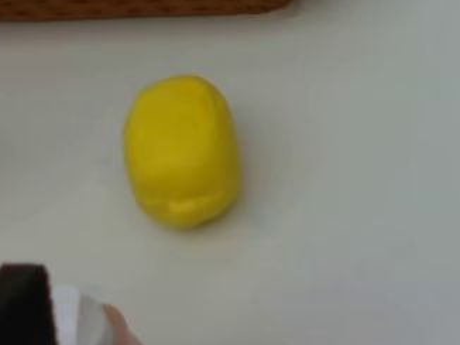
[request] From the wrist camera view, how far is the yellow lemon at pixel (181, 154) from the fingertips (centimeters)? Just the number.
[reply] 29.8
